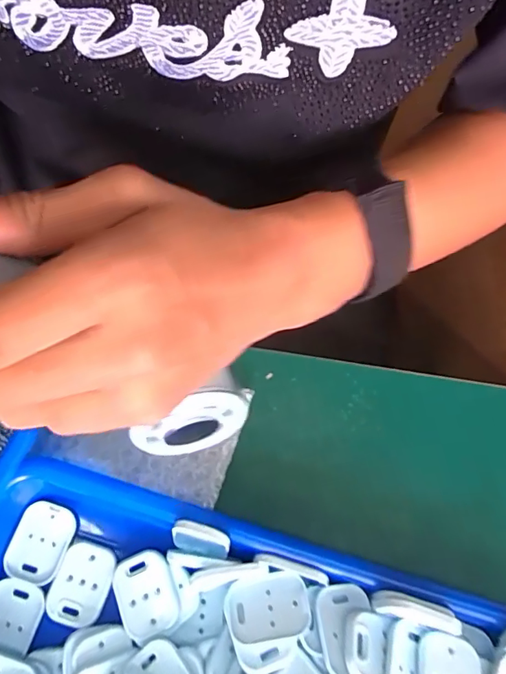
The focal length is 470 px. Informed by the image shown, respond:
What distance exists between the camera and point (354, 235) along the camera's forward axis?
0.206 metres

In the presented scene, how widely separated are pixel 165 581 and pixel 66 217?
0.632 feet

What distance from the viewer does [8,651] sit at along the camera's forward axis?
24.0 cm

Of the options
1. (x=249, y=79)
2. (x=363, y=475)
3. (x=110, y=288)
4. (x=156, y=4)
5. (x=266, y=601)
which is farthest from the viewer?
(x=363, y=475)

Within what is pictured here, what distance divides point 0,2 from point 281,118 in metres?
0.123

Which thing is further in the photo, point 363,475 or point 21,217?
point 363,475

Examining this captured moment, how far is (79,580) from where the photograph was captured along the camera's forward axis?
0.832ft

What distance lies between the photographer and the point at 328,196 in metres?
0.207

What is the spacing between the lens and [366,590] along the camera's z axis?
24.6 cm

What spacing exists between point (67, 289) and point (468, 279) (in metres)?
0.356

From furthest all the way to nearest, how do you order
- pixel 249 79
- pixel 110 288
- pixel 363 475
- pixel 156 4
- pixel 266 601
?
pixel 363 475, pixel 266 601, pixel 249 79, pixel 156 4, pixel 110 288

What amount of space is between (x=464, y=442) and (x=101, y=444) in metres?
0.236

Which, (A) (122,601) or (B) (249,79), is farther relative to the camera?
(A) (122,601)

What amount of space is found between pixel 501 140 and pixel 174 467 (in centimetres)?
24.6

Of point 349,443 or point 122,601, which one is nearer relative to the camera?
point 122,601

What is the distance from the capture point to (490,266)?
1.227 feet

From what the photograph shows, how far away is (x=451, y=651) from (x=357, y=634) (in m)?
0.047

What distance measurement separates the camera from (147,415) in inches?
6.85

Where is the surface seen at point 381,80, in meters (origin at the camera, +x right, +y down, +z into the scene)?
(0.054, -0.108, 0.200)

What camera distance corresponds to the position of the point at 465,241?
0.257 m

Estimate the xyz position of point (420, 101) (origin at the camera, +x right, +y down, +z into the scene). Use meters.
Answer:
(0.097, -0.136, 0.273)

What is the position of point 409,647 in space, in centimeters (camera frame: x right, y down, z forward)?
(7.6, 15.1, 23.0)

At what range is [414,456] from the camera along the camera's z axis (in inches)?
12.16
